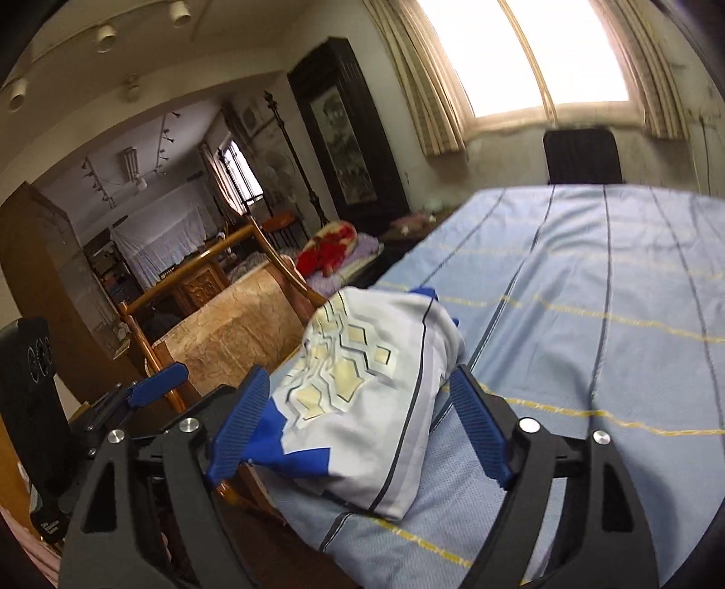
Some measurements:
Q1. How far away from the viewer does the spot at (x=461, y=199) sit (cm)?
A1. About 161.5 cm

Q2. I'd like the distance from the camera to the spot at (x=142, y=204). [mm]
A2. About 3239 mm

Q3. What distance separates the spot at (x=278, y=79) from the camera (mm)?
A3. About 1780 mm

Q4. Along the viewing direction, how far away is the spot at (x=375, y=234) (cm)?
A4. About 204.7 cm

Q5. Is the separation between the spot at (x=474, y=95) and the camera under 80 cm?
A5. No

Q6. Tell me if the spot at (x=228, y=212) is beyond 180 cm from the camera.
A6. Yes

